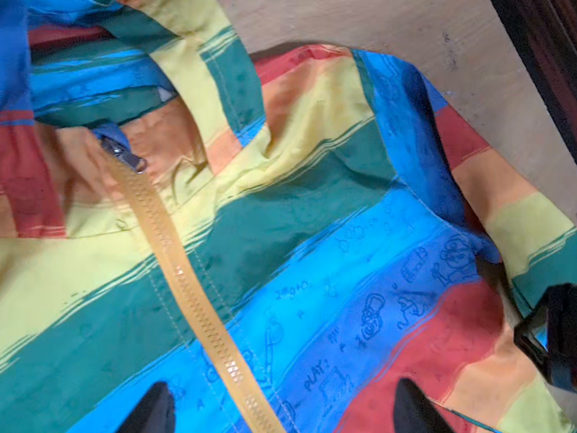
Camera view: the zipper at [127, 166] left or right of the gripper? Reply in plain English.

To center on the zipper at [127, 166], the arm must translate left.

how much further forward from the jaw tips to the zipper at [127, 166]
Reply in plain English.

The approach depth from the fingertips to the zipper at [127, 166] is about 147 mm.

